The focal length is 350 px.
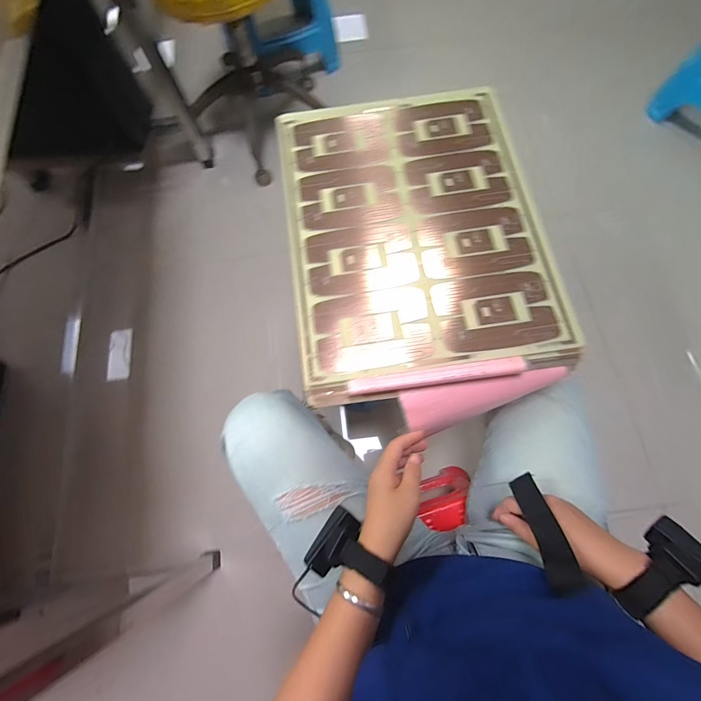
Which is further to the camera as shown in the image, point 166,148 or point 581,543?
point 166,148

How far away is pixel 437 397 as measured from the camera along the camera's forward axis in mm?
435

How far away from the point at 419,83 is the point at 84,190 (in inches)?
62.81

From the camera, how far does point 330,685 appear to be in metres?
0.297

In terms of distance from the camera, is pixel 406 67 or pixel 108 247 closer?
pixel 108 247

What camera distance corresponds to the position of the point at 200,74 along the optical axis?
1.201 metres

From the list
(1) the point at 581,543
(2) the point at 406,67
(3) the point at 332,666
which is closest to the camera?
(3) the point at 332,666

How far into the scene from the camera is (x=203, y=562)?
0.766 metres

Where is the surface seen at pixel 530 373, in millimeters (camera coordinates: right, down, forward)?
(227, 29, 435)

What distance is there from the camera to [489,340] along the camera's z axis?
426 mm

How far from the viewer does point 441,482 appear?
73.5cm

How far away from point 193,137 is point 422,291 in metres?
0.952

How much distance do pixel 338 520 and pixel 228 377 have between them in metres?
0.652

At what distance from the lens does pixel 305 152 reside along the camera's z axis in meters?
0.524

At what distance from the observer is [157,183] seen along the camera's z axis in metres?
1.094

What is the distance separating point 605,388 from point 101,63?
4.825 ft

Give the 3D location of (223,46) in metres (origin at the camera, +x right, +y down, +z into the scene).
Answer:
(-0.439, -1.051, 1.194)

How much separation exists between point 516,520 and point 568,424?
6.18 inches

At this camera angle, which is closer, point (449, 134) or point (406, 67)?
point (449, 134)

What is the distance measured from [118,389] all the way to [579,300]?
1.260 metres

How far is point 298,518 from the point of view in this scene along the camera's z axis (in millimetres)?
406

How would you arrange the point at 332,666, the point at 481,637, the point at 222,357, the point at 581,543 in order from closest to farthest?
the point at 481,637, the point at 332,666, the point at 581,543, the point at 222,357

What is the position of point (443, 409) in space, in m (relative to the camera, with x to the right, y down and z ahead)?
(0.119, 0.076, 0.442)
